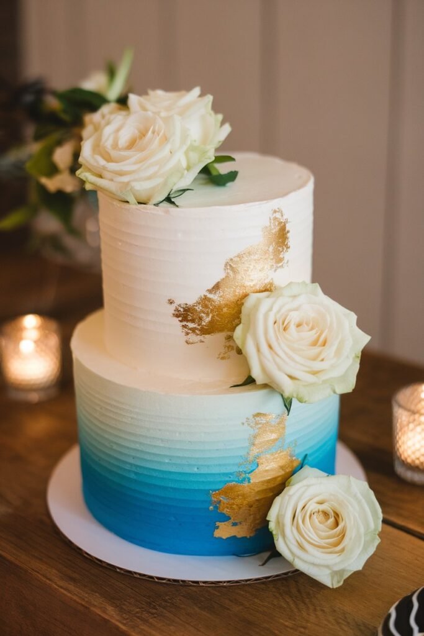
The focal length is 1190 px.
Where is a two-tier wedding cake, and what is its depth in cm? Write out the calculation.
Location: (186, 346)
Opposite edges: (189, 95), (215, 553)
Apparent span = √((215 - 189)² + (553 - 95)²) = 459 px
Physical span ≈ 34.0 cm
Depth = focal length × physical span / apparent span = 1190 × 34.0 / 459 = 88.1 cm
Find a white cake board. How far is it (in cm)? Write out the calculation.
Location: (146, 558)
Opposite edges: (54, 523), (365, 479)
Apparent span = √((365 - 54)² + (523 - 479)²) = 314 px
Physical span ≈ 24.1 cm
Depth = focal length × physical span / apparent span = 1190 × 24.1 / 314 = 91.3 cm
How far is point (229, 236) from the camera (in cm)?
85.4
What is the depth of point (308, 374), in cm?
82.8
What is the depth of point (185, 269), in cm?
86.2
